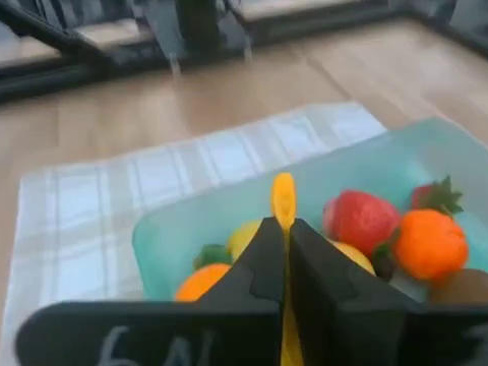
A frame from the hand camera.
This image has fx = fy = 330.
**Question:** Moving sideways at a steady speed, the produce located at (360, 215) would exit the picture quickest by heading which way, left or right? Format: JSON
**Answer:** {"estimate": "right"}

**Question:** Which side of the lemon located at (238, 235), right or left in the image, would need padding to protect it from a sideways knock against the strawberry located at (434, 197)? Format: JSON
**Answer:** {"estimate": "right"}

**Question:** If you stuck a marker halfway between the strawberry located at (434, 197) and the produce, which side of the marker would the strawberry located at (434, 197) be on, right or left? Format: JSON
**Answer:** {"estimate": "right"}

